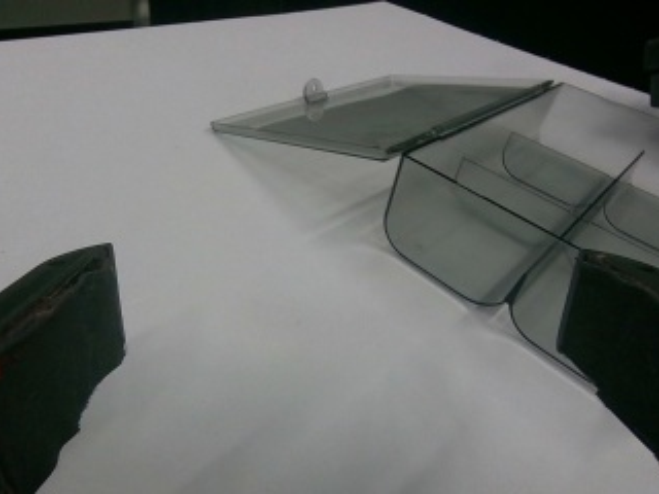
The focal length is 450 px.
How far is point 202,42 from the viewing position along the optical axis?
0.376 m

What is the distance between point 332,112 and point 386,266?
0.151 meters

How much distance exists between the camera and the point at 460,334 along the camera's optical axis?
17.1cm

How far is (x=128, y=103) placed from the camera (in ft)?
0.882

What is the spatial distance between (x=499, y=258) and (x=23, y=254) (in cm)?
18.0

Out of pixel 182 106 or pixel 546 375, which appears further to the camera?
pixel 182 106

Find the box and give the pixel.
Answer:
[519, 217]

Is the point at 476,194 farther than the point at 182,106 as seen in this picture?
No

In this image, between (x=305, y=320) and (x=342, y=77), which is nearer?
(x=305, y=320)

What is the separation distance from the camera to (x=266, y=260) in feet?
0.601

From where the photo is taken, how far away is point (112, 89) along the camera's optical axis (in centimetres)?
28.0

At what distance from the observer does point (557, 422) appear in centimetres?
15.0

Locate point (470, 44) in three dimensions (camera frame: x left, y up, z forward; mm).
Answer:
(-157, 228, 511)

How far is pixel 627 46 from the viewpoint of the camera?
52.3 centimetres

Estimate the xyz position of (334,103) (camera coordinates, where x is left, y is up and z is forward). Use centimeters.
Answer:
(-0.3, 10.1, 31.6)

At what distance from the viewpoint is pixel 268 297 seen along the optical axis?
168mm

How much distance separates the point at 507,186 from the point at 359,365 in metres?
0.162

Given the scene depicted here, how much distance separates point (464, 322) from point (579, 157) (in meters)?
0.187
